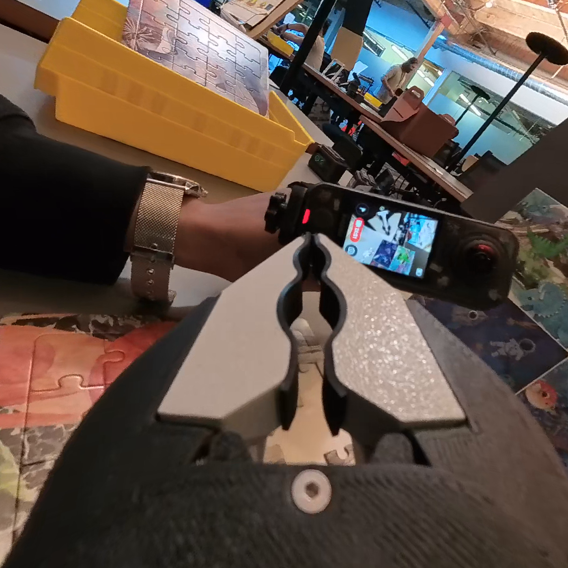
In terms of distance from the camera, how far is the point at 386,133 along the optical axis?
2.038m

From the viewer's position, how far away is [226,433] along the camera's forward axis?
0.064m

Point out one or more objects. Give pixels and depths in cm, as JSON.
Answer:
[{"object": "yellow plastic bin", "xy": [160, 116], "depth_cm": 36.6}, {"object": "partly built jigsaw puzzle", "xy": [50, 360], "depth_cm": 18.8}]

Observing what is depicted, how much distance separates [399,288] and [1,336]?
20.4 cm

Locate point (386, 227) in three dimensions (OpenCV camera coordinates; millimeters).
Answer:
(51, -28, 155)

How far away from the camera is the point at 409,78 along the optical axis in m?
3.181

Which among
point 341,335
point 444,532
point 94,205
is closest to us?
point 444,532

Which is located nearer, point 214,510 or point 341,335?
point 214,510

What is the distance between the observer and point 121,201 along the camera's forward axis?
0.200m

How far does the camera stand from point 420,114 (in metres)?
2.049

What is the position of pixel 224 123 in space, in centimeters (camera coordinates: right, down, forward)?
(-6.9, -19.3, 38.7)

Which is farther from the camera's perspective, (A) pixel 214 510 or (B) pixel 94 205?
(B) pixel 94 205

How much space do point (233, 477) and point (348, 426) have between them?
3.1 cm

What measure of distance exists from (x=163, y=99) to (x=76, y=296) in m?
0.245

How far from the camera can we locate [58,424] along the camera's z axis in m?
0.170

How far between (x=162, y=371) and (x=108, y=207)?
0.510 ft

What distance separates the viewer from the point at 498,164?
2.228 m

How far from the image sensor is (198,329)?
8.8 cm
